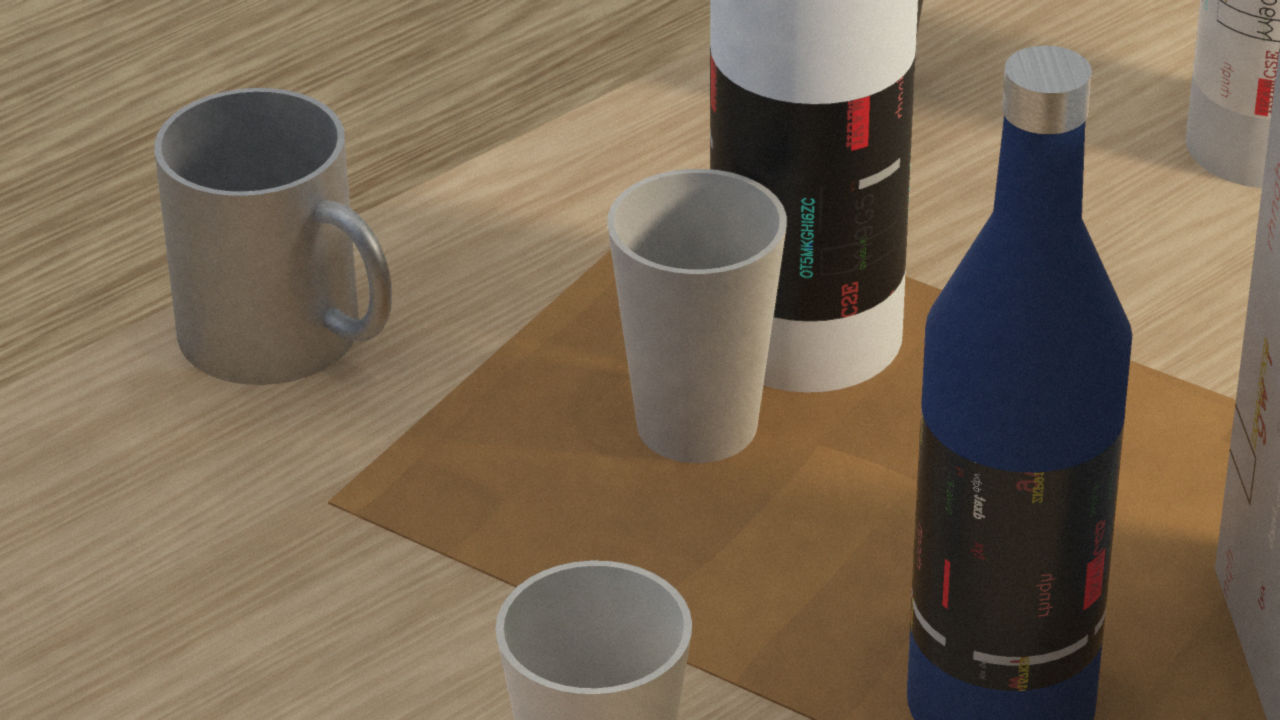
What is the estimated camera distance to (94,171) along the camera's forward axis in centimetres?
276.9

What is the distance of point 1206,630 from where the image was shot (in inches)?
55.23

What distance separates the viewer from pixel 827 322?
1.505 meters

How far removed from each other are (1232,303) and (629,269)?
31.6 centimetres

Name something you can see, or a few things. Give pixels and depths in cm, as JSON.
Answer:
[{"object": "cup", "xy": [699, 313], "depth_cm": 142.9}, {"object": "mug", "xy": [267, 245], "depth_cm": 149.2}]

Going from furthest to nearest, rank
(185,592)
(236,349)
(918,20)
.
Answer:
(918,20), (236,349), (185,592)

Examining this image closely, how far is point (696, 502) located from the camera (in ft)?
4.823

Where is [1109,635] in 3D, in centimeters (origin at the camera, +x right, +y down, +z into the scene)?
(19.2, 11.3, 140.1)

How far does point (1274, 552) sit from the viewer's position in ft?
4.364

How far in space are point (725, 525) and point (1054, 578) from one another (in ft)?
0.690

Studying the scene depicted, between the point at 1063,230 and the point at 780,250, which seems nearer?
the point at 1063,230

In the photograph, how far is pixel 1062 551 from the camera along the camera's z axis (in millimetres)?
1278

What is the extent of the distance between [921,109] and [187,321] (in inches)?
15.71

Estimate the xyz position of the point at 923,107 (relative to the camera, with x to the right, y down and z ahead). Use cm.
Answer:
(14.2, -12.6, 170.9)

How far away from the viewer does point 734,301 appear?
1428 mm

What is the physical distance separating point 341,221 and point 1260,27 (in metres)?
0.444

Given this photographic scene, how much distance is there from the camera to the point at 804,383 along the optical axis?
152.5 cm

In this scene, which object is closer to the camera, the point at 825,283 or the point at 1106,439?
the point at 1106,439
